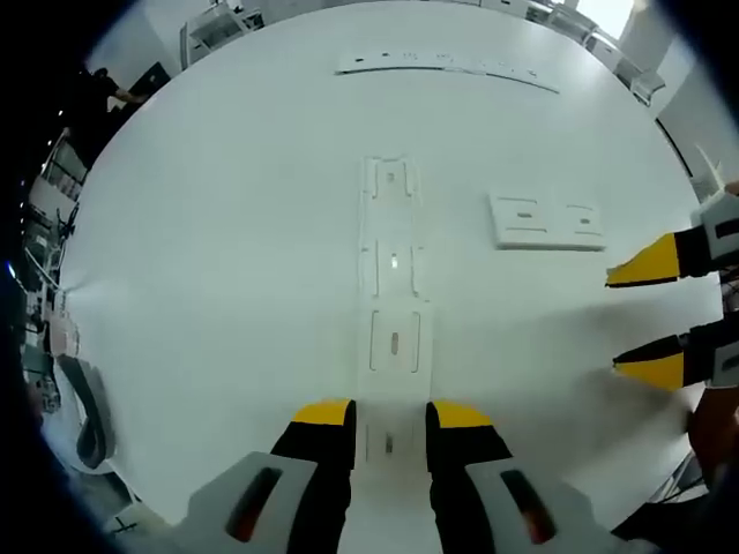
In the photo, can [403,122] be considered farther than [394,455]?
Yes

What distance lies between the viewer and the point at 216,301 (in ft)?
0.482

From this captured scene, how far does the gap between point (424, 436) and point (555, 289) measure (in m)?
0.125

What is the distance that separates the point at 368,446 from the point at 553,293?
15.0cm

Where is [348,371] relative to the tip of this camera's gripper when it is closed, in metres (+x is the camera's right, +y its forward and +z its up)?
(-0.019, 0.008, 0.002)

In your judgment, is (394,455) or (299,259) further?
(299,259)

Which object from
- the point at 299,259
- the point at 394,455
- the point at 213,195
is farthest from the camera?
the point at 213,195

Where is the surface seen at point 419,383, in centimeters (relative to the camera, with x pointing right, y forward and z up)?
(1.8, 12.9, -5.5)

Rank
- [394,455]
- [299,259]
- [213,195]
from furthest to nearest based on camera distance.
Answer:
[213,195] > [299,259] > [394,455]

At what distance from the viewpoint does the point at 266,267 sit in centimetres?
15.0

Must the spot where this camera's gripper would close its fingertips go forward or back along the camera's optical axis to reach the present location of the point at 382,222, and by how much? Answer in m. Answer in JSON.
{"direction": "forward", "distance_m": 0.027}

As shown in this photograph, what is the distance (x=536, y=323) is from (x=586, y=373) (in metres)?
0.060

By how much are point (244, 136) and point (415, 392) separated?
274 millimetres

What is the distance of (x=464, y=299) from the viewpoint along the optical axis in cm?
13.8

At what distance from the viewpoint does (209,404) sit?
0.130m

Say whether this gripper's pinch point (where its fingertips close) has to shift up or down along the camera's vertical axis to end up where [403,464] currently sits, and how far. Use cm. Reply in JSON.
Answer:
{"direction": "down", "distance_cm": 5.6}

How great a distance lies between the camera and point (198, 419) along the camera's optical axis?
0.127 meters

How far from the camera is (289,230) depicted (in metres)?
0.154

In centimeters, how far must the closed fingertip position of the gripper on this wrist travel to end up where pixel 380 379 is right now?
0.7

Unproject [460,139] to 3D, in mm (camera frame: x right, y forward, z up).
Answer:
(59, 165, 118)

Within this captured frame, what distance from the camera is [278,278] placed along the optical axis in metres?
0.147

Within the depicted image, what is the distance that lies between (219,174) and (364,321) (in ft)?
0.644

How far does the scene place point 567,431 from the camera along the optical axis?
11.2 centimetres

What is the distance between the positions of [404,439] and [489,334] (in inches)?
3.10

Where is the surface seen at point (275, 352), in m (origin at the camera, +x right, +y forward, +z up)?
(-0.069, 0.137, -0.042)

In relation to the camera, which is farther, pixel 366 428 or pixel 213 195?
pixel 213 195

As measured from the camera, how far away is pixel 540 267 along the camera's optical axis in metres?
0.139
